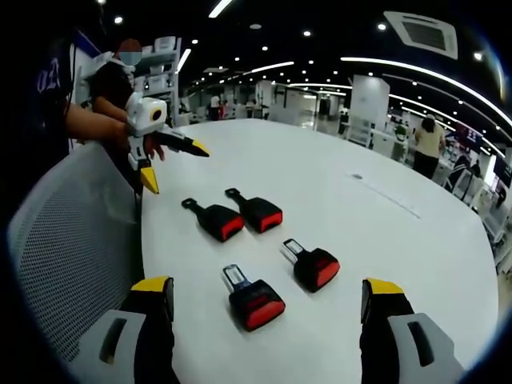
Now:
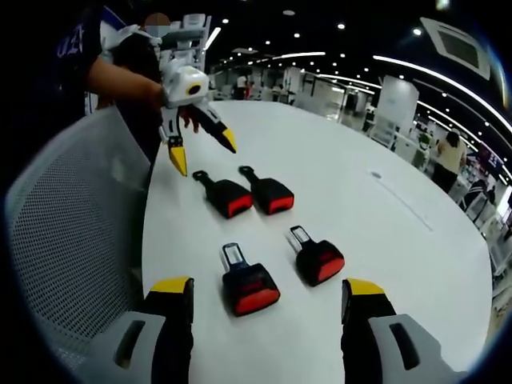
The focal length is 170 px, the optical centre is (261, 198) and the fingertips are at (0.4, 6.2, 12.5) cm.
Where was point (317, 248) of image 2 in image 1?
[311, 257]
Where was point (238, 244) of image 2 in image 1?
[237, 265]
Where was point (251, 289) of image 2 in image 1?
[257, 304]
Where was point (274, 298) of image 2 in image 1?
[280, 309]
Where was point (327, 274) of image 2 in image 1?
[325, 279]
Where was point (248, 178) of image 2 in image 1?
[235, 200]
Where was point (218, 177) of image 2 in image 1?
[207, 203]
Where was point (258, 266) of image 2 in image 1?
[259, 282]
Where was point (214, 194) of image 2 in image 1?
[205, 220]
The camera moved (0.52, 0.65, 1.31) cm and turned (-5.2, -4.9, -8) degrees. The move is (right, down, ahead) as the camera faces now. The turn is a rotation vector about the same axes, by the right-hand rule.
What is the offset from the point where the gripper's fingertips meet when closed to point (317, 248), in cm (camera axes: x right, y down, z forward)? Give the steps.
Match in image 1: (311, 257)
Lens distortion: small
Without the rotation = (311, 257) rotated by (5.2, 4.9, 8) degrees = (318, 249)
Shift in x = 318 - 317 = 1 px, too small to triangulate
Estimated depth: about 19.5 cm
Right of the camera: about 6.9 cm
Down from the camera: about 6.2 cm
Offset = (right, down, depth) - fingertips = (6.9, 6.2, 19.5) - (0.4, 6.2, 12.5) = (6.5, 0.0, 7.0) cm
Between the fingers? no
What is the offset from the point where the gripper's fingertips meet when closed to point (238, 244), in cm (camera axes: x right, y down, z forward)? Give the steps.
Match in image 1: (237, 265)
Lens distortion: small
Without the rotation = (237, 265) rotated by (5.2, 4.9, 8) degrees = (244, 244)
Shift in x = 244 - 238 = 6 px, too small to triangulate
Estimated depth: about 21.7 cm
Right of the camera: about -3.1 cm
Down from the camera: about 6.1 cm
Offset = (right, down, depth) - fingertips = (-3.1, 6.1, 21.7) - (0.4, 6.2, 12.5) = (-3.5, -0.1, 9.2) cm
Between the fingers? no
